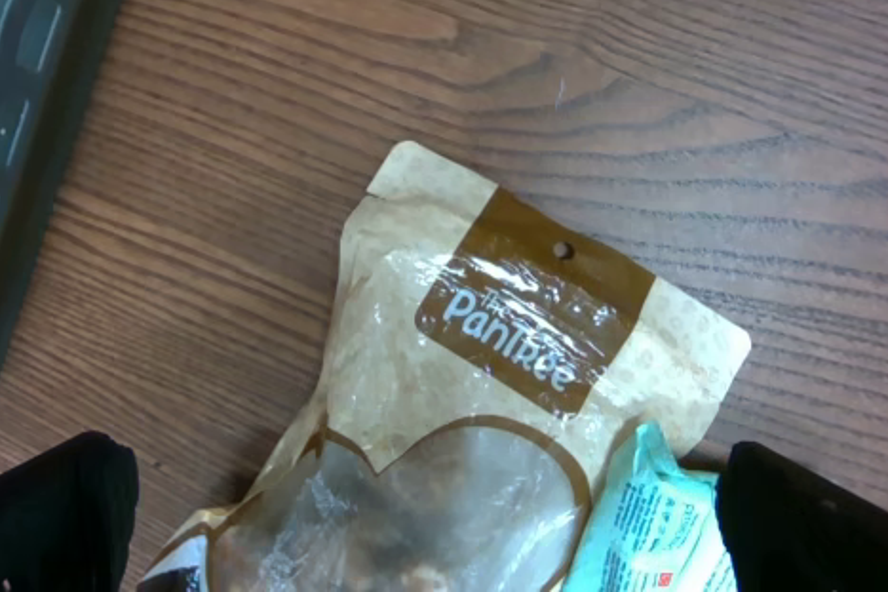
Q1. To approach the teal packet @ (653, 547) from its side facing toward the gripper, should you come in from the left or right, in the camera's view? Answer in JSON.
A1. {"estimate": "left"}

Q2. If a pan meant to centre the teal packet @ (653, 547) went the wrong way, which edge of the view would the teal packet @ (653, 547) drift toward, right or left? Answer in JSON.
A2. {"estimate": "right"}

